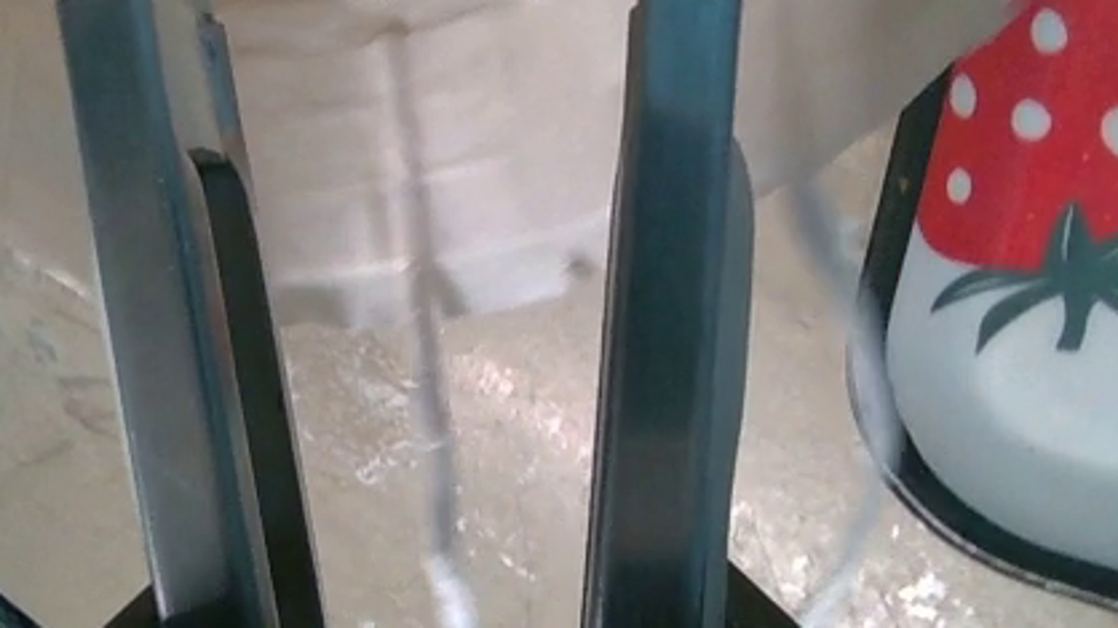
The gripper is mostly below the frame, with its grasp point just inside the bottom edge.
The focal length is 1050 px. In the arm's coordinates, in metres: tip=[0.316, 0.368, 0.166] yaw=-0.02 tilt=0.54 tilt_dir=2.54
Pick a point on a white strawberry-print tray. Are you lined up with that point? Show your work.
White strawberry-print tray: at (1111, 287)
Spot straight below the gripper: (769, 275)
Offset right in the image ≈ 0.064 m
Offset up in the image ≈ 0.003 m
Image right, in the arm's axes = (cos(yaw), sin(yaw)) = (cos(-0.02), sin(-0.02)) = (1.000, -0.020)
Image up, in the arm's axes = (-sin(yaw), cos(yaw)) = (0.020, 1.000)
Move = offset right × image right + offset up × image up = 0.064 × (1.000, -0.020) + 0.003 × (0.020, 1.000) = (0.064, 0.002) m
Target = tip + move = (0.316, 0.368) + (0.064, 0.002) = (0.380, 0.370) m
Length of the move = √(0.064² + 0.002²) = 0.064 m
Lined up (within 0.02 m)? 0.064 ≥ 0.02, so no
